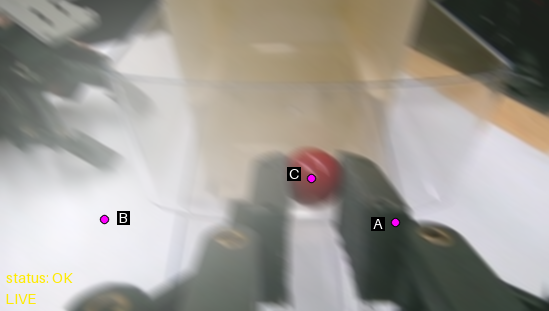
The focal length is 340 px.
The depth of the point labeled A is 7.4 centimeters.
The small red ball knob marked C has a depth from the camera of 9.6 centimeters.
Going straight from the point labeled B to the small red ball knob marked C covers 23.0 centimeters.
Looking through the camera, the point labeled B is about 27.0 centimeters away.
